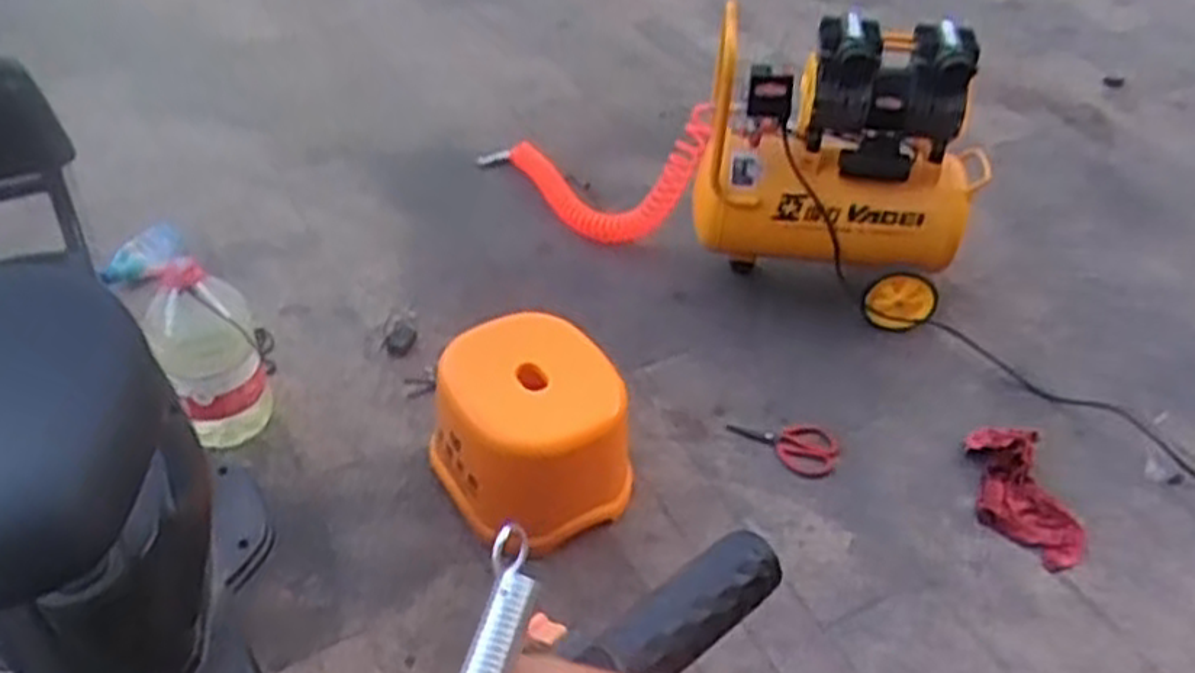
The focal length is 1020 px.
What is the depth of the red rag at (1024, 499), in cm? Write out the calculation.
Edges: (985, 427), (1056, 572)
Real size ≈ 25.7 cm
Apparent size = √((1056 - 985)² + (572 - 427)²) = 161 px
Depth = focal length × real size / apparent size = 1020 × 25.7 / 161 = 162.8 cm
